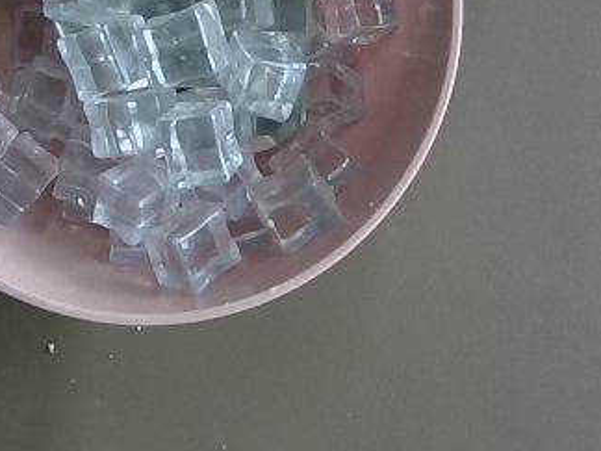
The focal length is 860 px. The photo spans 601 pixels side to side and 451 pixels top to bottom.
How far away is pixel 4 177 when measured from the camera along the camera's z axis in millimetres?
295

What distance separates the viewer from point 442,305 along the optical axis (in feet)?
1.243

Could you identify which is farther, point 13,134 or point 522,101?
point 522,101

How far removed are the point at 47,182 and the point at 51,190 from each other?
0.036 feet

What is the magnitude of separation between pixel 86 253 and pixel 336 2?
5.14 inches

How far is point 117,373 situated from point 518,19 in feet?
0.753

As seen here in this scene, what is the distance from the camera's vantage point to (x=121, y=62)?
271 mm

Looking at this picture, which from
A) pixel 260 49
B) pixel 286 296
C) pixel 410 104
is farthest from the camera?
pixel 286 296

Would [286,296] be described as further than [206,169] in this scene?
Yes

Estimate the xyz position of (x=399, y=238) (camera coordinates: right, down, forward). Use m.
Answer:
(0.042, 0.005, 0.375)

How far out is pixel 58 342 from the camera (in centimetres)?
36.1

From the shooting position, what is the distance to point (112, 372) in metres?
0.364

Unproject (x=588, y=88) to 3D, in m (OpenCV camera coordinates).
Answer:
(0.125, -0.060, 0.380)

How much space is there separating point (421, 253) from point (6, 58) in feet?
0.629

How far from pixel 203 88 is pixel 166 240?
0.175 ft

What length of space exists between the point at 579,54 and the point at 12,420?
0.289 metres

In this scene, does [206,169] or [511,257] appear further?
[511,257]

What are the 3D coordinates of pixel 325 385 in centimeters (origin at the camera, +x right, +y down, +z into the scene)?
(1.0, 6.8, 37.5)

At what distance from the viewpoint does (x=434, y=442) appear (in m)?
0.382

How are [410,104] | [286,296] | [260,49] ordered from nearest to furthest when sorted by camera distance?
[260,49] < [410,104] < [286,296]

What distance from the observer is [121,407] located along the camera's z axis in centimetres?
36.6

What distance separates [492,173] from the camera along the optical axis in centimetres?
37.7

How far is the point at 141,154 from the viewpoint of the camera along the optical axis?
278 millimetres
